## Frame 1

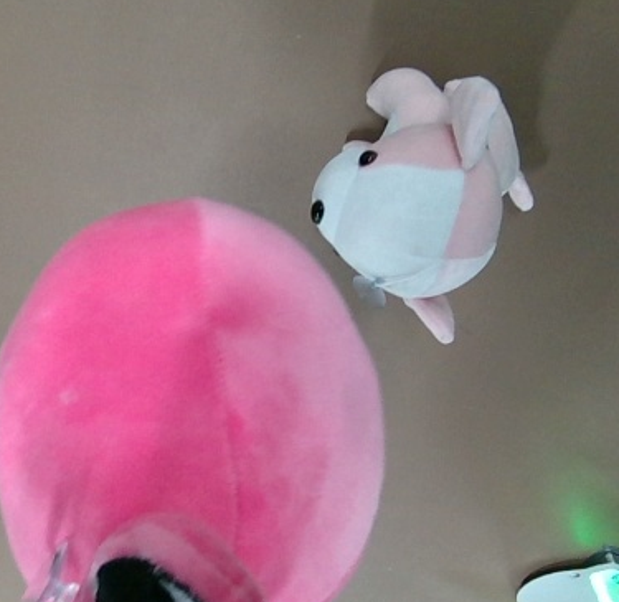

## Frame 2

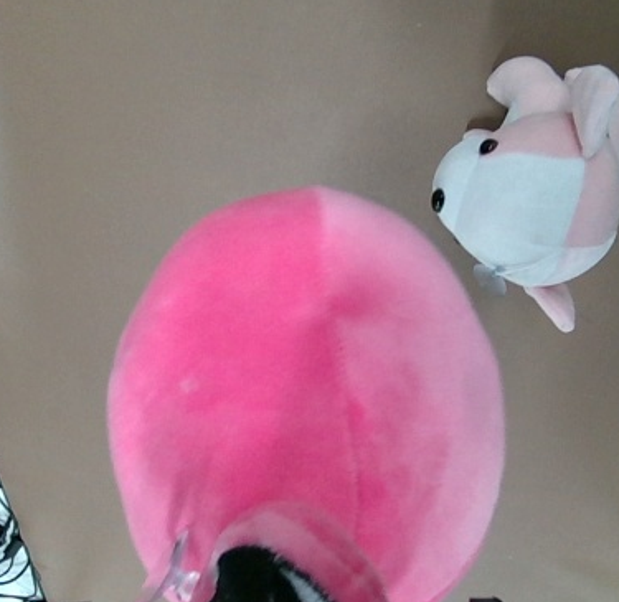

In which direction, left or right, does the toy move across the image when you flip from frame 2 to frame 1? Left.
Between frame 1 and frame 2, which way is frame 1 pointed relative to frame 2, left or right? Right.
